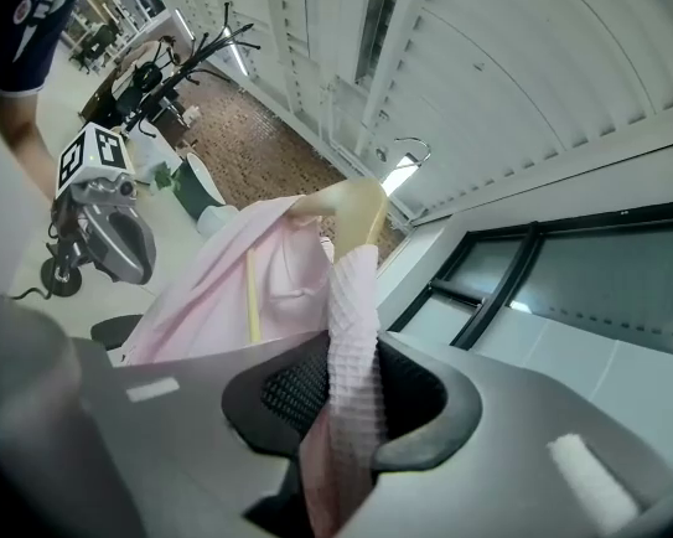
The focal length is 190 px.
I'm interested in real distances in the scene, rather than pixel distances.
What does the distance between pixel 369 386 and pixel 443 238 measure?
93.28 inches

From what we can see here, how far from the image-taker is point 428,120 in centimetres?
141.3

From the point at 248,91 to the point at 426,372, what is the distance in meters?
5.437

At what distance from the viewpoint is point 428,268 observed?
2.054 metres

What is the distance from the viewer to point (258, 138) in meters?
3.153

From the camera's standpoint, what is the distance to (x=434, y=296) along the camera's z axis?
1901 mm

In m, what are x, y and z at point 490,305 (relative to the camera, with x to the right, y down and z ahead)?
(1.084, 0.297, 1.088)

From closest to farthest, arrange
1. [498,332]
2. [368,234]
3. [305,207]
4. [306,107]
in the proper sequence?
[368,234] < [305,207] < [498,332] < [306,107]

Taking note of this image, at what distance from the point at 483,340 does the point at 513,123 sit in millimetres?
1657

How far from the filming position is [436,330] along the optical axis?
1.531 m

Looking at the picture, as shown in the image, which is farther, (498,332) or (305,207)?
(498,332)

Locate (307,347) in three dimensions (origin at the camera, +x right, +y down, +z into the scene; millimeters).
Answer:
(-14, 39, 91)

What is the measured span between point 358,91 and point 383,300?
258.4cm

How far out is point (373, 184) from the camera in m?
0.129

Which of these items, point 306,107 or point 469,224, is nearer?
point 469,224

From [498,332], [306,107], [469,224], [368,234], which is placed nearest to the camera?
[368,234]

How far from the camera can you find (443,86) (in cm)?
96.8

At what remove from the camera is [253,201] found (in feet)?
10.738

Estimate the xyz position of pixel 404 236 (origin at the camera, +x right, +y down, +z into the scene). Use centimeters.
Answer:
(130.6, -61.8, 339.3)

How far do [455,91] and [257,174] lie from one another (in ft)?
11.244

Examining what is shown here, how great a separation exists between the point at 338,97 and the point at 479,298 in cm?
280.3

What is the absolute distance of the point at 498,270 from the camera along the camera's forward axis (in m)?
1.365

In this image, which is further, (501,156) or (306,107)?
(306,107)
